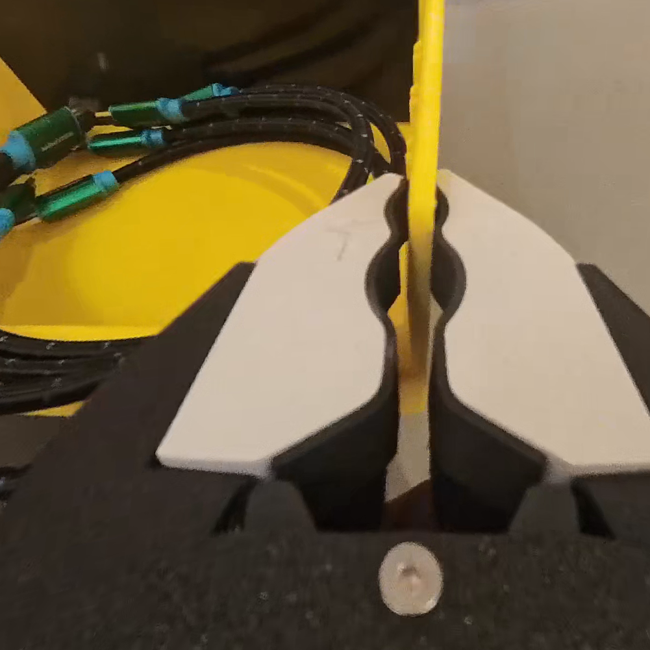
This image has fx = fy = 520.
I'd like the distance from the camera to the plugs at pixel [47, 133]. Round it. From where the picture was taken, the plugs at pixel [47, 133] is about 23cm away.
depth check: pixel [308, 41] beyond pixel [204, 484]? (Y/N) Y
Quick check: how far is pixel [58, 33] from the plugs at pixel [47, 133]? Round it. In the real scene, pixel [58, 33] and the plugs at pixel [47, 133] are separated by 4cm, point to point.
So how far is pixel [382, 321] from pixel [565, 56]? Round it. The vector from pixel [382, 321] to pixel [565, 56] has a length of 32cm.
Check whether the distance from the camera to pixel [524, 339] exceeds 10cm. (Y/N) N
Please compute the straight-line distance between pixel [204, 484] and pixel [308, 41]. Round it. The estimated distance from pixel [308, 41] to pixel [204, 484] is 20cm.
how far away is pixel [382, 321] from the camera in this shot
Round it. In this image, the depth of pixel [382, 321] is roughly 8cm.
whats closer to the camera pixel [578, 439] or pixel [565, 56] In this photo, of pixel [578, 439] and pixel [565, 56], the one closer to the camera is pixel [578, 439].
